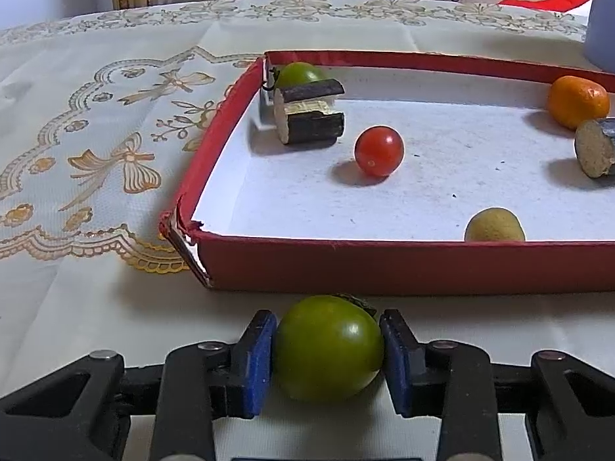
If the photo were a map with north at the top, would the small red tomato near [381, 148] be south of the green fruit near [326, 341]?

no

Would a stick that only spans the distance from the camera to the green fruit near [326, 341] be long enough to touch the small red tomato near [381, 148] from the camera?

no

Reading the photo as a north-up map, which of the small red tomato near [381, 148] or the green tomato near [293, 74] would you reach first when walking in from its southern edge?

the small red tomato

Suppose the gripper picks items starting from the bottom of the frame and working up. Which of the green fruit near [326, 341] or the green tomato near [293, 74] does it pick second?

the green tomato

